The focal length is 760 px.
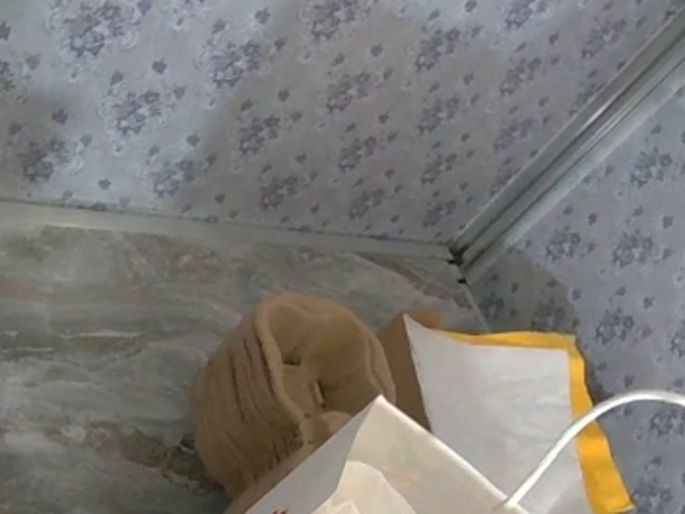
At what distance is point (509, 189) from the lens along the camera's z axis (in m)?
0.92

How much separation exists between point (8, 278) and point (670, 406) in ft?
2.12

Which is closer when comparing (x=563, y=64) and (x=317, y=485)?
(x=317, y=485)

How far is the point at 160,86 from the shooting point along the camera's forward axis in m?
0.61

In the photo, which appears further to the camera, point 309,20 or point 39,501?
point 309,20

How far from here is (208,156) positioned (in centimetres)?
69.2

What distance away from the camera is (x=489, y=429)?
702 millimetres

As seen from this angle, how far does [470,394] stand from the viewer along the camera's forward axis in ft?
2.34

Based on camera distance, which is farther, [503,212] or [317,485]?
[503,212]

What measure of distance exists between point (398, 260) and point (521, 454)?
28.0cm

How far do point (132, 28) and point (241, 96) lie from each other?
117 millimetres

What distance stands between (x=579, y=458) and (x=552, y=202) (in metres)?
0.32

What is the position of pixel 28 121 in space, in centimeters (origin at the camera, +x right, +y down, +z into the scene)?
(-24.1, -10.3, 58.7)

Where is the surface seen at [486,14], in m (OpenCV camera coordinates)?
(0.123, -0.207, 0.684)

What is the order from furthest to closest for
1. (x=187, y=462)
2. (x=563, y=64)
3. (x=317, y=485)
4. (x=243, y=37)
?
1. (x=563, y=64)
2. (x=243, y=37)
3. (x=187, y=462)
4. (x=317, y=485)

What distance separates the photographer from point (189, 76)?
0.61 meters

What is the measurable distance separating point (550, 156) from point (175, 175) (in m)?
0.43

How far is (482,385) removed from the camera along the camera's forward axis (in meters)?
0.73

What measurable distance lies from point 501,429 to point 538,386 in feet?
0.23

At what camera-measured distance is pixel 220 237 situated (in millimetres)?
737

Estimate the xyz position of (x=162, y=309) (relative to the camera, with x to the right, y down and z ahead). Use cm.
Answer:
(-15.2, 4.4, 63.5)

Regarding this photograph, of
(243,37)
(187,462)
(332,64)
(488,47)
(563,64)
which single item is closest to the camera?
(187,462)

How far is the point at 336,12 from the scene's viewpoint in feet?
2.04
